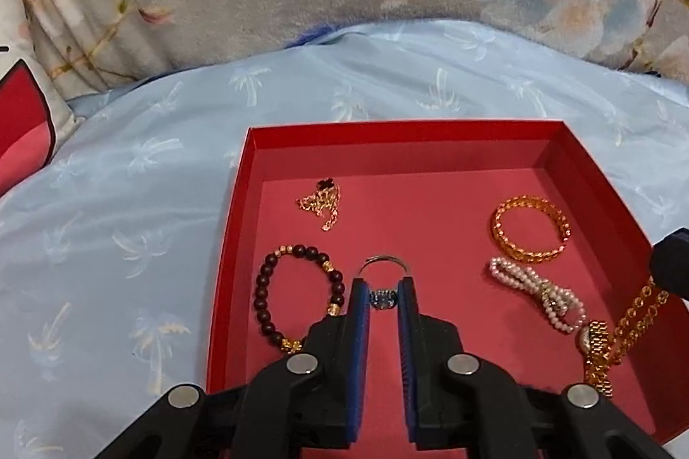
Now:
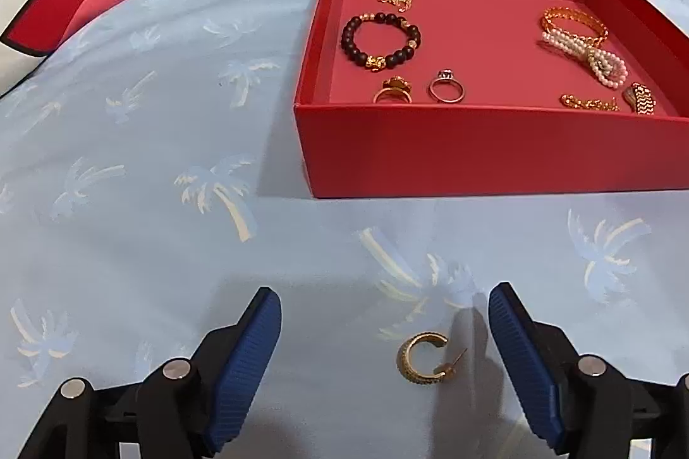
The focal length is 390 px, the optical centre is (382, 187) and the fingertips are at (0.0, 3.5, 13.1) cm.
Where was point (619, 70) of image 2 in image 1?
[575, 311]
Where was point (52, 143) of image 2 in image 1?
out of view
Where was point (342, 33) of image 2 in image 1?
[255, 286]
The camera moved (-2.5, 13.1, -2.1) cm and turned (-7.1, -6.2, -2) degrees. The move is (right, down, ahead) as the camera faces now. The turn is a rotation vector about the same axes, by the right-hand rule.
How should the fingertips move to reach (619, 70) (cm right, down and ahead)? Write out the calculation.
Match in image 1: (575, 311)
Lens distortion: too large to triangulate
Depth by eye ≈ 21.6 cm
Right of the camera ≈ 15.8 cm
Down from the camera ≈ -7.8 cm
From the fingertips = (right, down, depth) − fingertips = (15.8, -7.8, 21.6) − (0.0, 3.5, 13.1) = (15.8, -11.3, 8.5) cm
Between the fingers? no
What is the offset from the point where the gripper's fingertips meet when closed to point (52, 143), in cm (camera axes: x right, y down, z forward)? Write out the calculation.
Match in image 1: out of view, so can't triangulate
Depth by eye ≈ 19.0 cm
Right of the camera ≈ -22.2 cm
Down from the camera ≈ -3.0 cm
From the fingertips = (right, down, depth) − fingertips = (-22.2, -3.0, 19.0) − (0.0, 3.5, 13.1) = (-22.2, -6.5, 5.9) cm
Between the fingers? no
